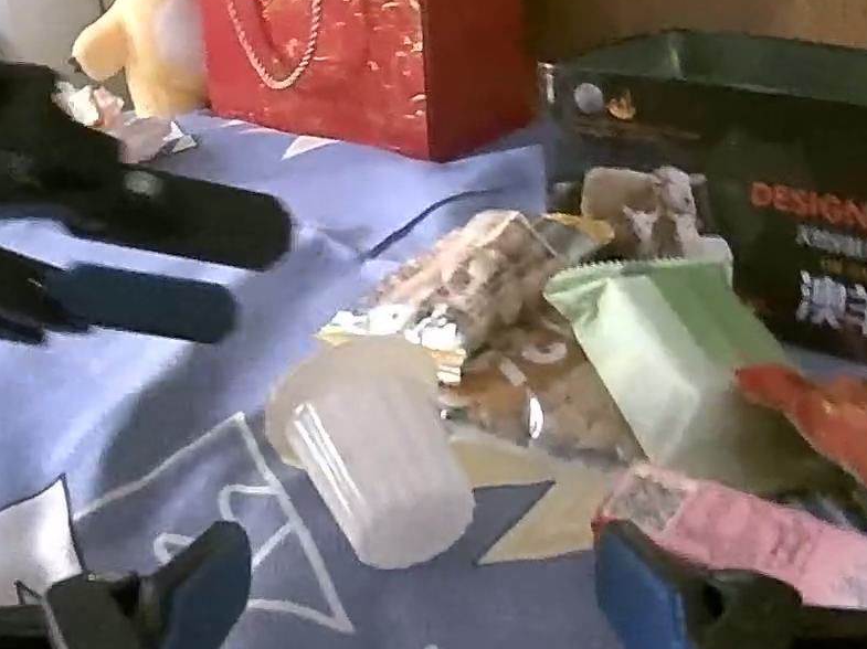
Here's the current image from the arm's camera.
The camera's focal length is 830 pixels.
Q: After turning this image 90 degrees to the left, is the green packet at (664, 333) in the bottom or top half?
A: Top.
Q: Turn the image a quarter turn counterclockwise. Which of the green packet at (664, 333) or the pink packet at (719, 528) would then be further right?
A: The pink packet.
